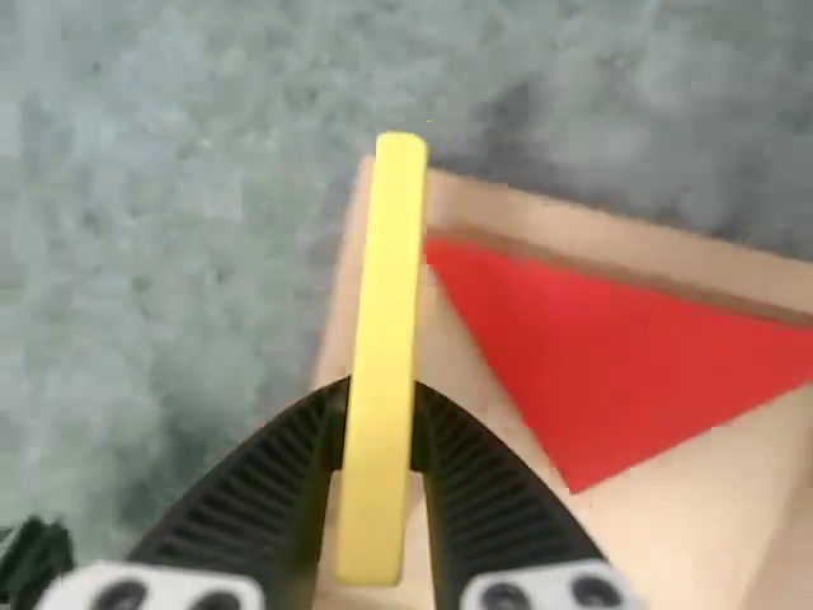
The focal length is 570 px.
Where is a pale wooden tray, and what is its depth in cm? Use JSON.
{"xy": [690, 521], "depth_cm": 13.2}
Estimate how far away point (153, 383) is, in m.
0.149
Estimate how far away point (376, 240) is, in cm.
10.3
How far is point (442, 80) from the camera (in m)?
0.128
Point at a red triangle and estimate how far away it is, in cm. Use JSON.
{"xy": [616, 371], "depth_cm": 12.2}
